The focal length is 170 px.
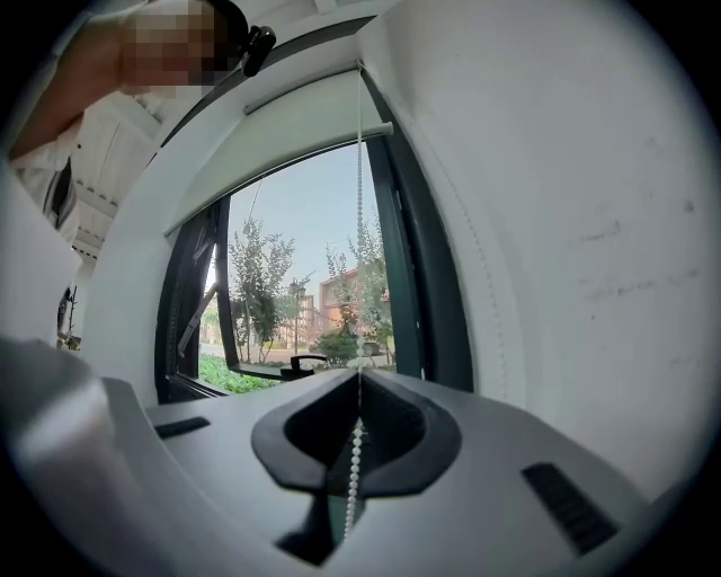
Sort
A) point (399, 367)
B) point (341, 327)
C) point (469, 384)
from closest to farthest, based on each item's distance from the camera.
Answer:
1. point (469, 384)
2. point (399, 367)
3. point (341, 327)

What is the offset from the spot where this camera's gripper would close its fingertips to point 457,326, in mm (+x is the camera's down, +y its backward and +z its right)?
(-10, -56, 110)

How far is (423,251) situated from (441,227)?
4.1 cm

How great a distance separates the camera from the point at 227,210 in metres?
0.59

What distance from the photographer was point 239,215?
0.59 m

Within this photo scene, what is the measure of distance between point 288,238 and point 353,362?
1.412 feet

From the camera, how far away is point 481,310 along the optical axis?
12.9cm

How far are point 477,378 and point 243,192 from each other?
914mm

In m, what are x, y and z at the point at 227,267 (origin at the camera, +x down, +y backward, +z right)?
(-0.073, -0.584, -0.535)

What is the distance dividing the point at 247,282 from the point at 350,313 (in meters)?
0.41

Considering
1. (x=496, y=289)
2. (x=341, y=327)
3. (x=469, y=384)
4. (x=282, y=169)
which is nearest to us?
(x=496, y=289)

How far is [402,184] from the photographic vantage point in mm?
240

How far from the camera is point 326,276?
481mm

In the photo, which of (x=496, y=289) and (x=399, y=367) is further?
(x=399, y=367)

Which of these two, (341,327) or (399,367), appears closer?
(399,367)

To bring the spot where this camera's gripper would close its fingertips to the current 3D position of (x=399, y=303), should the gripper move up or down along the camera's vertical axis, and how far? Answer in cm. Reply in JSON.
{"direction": "up", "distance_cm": 2.9}

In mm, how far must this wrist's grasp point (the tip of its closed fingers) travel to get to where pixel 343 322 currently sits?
361

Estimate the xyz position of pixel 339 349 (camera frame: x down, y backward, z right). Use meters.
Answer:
(0.181, -0.461, -0.057)

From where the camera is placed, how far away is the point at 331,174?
49.9 centimetres

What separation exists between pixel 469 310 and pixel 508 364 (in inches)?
2.80

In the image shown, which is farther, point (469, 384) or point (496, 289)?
point (469, 384)

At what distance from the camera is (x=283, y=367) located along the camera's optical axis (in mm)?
497

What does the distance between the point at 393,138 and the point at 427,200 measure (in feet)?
0.60

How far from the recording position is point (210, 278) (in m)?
0.54

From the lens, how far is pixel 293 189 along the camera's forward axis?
531mm

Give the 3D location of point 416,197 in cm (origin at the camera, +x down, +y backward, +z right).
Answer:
(-12.4, -21.8, 8.0)

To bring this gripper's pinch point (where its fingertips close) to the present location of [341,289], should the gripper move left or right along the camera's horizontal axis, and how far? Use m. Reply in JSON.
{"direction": "left", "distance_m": 0.042}
